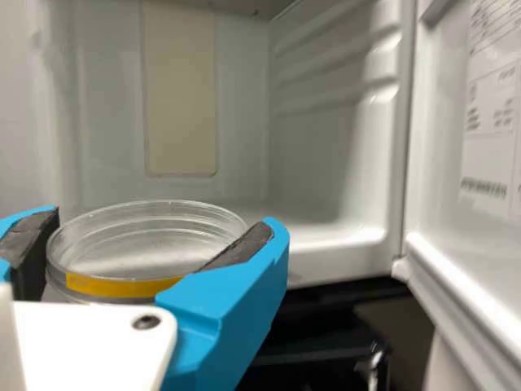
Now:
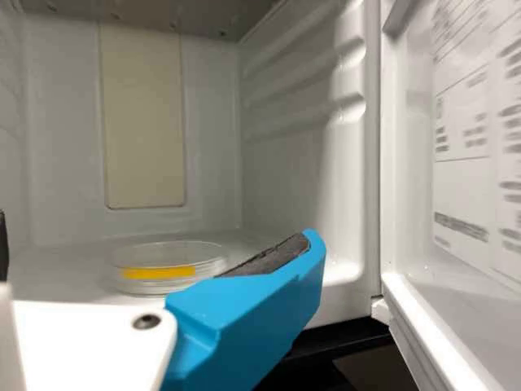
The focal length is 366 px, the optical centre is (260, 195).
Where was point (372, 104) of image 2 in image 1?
[405, 85]
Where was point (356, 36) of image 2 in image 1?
[392, 22]
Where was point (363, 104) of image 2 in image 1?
[396, 86]
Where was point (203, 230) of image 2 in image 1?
[231, 199]
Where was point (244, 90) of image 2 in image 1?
[274, 67]
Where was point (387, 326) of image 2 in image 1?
[404, 284]
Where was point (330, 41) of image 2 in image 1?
[365, 25]
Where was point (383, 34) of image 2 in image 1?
[419, 24]
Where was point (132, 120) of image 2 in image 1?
[170, 94]
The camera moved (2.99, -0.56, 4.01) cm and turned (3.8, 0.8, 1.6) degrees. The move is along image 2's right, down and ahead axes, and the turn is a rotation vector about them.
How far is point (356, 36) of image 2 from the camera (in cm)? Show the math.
In image 1: (392, 22)
Lens distortion: small
Without the rotation = (392, 22) rotated by (-3.8, -0.8, -1.6) degrees = (378, 48)
Shift in x = 378 - 356 = 22 px
Pixels from centre = 378 - 260 = 118 px
Depth = (focal length · move right - pixels from centre · move ahead) / shift = (366 · 2.99 - 118 · 4.01) / 22 = (1094.34 - 473.18) / 22 = 621.16 / 22 = 28.2 cm
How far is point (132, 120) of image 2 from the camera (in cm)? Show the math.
In image 1: (170, 94)
Lens distortion: small
Without the rotation = (170, 94) rotated by (-3.8, -0.8, -1.6) degrees = (164, 122)
Shift in x = 164 - 132 = 32 px
Pixels from centre = 164 - 260 = -96 px
Depth = (focal length · move right - pixels from centre · move ahead) / shift = (366 · 2.99 - (-96) · 4.01) / 32 = (1094.34 - (-384.96)) / 32 = 1479.3 / 32 = 46.2 cm
